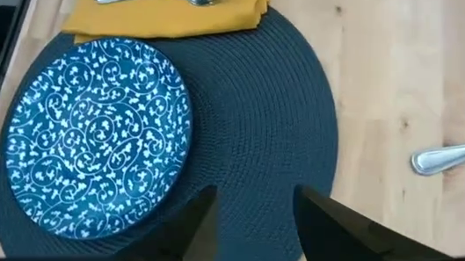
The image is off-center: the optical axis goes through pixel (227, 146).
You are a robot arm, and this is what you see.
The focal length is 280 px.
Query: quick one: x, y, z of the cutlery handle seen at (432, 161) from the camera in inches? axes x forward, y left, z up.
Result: (9.2, -6.7, -0.5)
